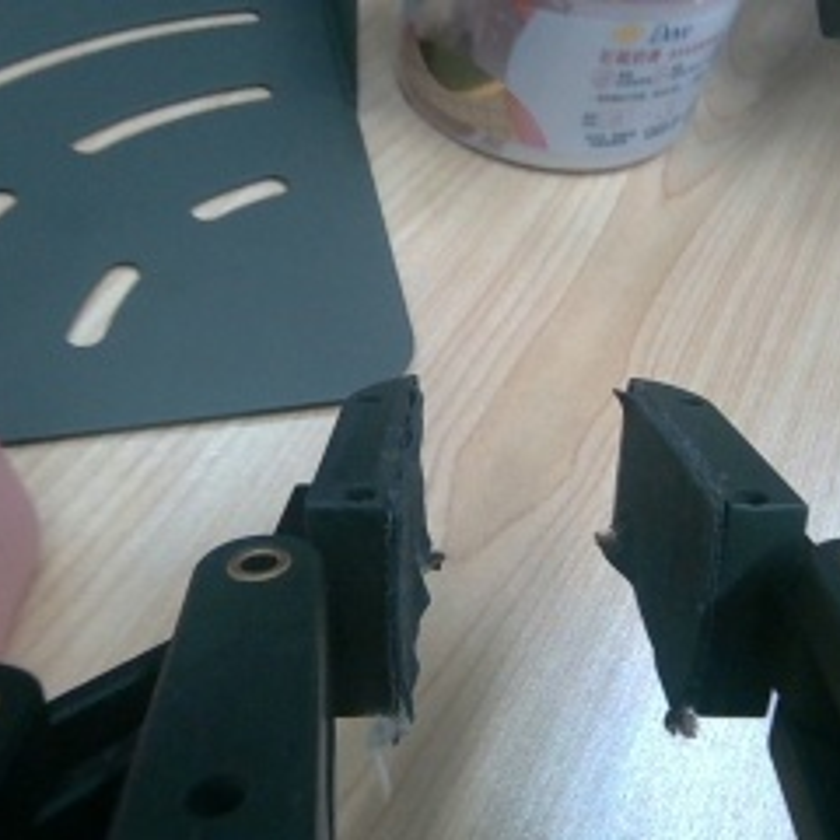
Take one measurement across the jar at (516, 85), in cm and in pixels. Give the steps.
Actual span: about 8.2 cm
Opposite edges: (404, 85), (701, 85)
Apparent span = 701 - 404 = 297 px
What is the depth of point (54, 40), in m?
0.22
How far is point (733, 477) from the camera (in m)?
0.08
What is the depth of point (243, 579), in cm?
6.9
